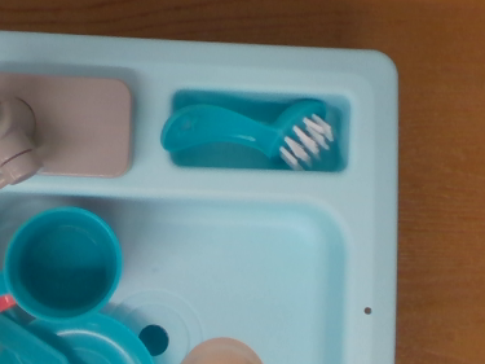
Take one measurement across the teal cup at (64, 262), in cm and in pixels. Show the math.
True size ≈ 5.9 cm
Endpoints: (23, 309), (102, 220)
Apparent size = √((102 - 23)² + (309 - 220)²) = 119 px
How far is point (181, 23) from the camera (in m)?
0.506
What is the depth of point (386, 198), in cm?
40.4
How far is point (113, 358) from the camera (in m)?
0.454
